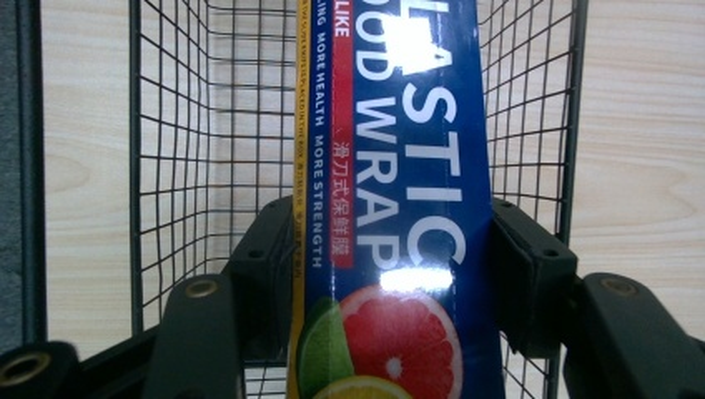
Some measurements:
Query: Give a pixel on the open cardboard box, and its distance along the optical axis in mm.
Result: I can't spot any open cardboard box.
Query: How far is the blue plastic wrap box from me, looking through this camera?
Result: Approximately 85 millimetres
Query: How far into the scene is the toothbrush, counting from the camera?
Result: I can't see the toothbrush here.
